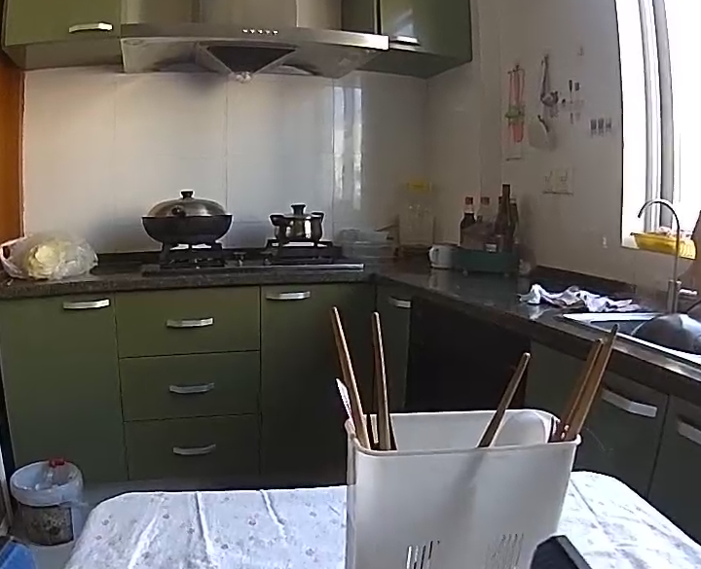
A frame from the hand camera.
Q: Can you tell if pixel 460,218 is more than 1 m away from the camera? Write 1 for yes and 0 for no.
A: 1
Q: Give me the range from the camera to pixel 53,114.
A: 2.19 m
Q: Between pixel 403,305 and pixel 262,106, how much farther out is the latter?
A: 0.61 m
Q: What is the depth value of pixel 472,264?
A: 2.16 m
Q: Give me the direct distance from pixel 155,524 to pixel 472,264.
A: 1.78 m
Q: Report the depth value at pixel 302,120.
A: 2.54 m
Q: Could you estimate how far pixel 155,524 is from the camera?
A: 0.52 m
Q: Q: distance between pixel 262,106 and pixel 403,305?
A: 1.16 m
